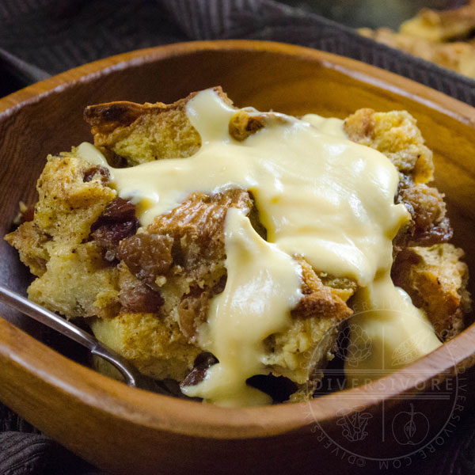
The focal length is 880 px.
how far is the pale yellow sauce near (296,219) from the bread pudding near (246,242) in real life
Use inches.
0.6 inches
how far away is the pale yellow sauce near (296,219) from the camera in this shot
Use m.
0.216 meters
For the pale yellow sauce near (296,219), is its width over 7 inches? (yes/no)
no
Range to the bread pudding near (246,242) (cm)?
20.7 centimeters
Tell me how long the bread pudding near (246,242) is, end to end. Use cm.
11.3 centimeters
